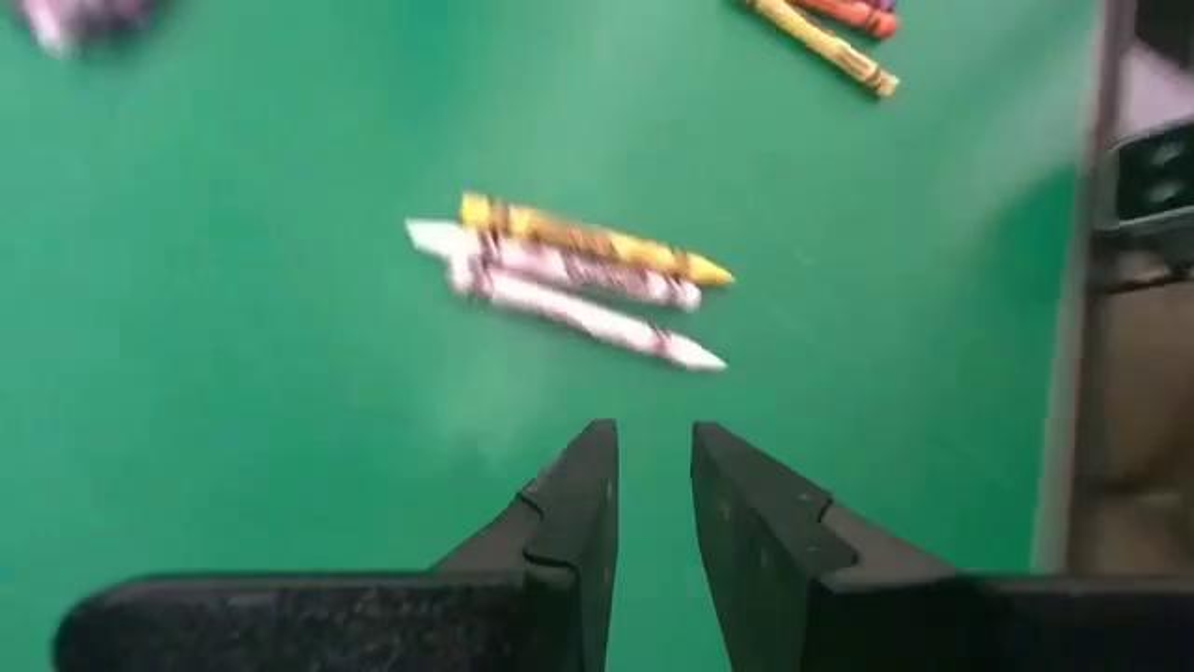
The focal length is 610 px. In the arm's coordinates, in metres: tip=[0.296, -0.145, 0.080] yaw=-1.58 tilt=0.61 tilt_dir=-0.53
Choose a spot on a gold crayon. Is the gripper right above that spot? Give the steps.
Gold crayon: at (525, 223)
Where the gripper would land: (548, 447)
Offset right in the picture ≈ -0.011 m
Offset up in the picture ≈ 0.069 m
Picture right, in the arm's axes = (cos(yaw), sin(yaw)) = (cos(-1.58), sin(-1.58)) = (-0.009, -1.000)
Picture up, in the arm's axes = (-sin(yaw), cos(yaw)) = (1.000, -0.009)
Move = offset right × picture right + offset up × picture up = -0.011 × (-0.009, -1.000) + 0.069 × (1.000, -0.009) = (0.069, 0.010) m
New position = tip + move = (0.296, -0.145) + (0.069, 0.010) = (0.365, -0.135) m
Distance to move = √(0.069² + 0.010²) = 0.070 m
Lined up (within 0.02 m)? 0.070 ≥ 0.02, so no
